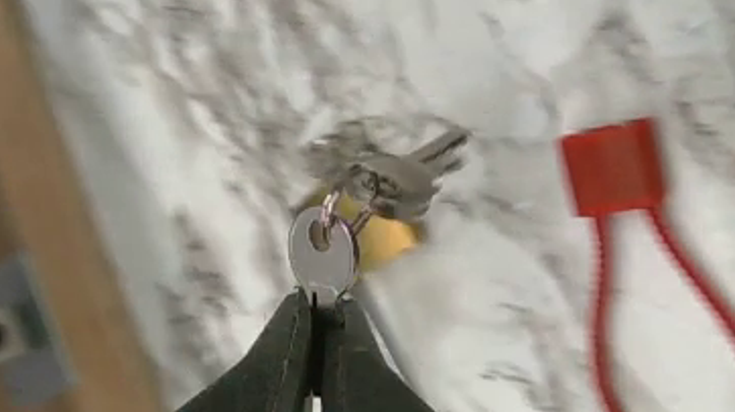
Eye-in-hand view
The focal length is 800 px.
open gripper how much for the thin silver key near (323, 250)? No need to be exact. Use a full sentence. Width-wise, the thin silver key near (323, 250) comes in at 1 centimeter.
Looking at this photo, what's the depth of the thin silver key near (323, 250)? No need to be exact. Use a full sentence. The estimated depth of the thin silver key near (323, 250) from the camera is 13 centimeters.
